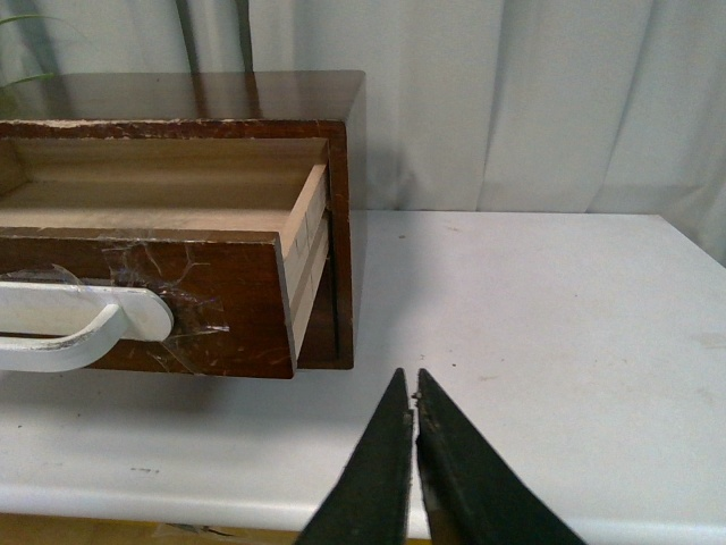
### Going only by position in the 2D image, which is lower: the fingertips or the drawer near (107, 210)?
In the 2D image, the fingertips appear lower than the drawer near (107, 210).

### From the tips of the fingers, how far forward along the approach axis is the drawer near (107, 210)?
Roughly 282 mm ahead of the tips.

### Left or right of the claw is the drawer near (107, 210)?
Left, judging by the image.

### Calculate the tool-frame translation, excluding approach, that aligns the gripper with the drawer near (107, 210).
You'd move 227 mm to the left and 72 mm down.

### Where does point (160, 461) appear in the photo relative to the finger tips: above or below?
Point (160, 461) appears below the finger tips in the photo.

